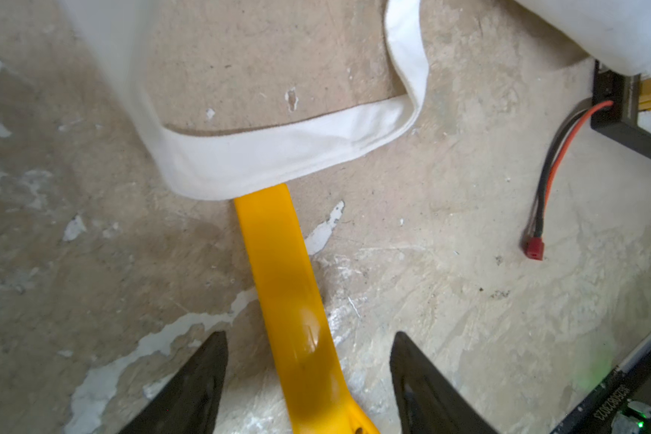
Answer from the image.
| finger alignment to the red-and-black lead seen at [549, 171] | right: 6.8 inches, up: 1.1 inches |
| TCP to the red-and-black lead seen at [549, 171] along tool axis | 4.4 inches |
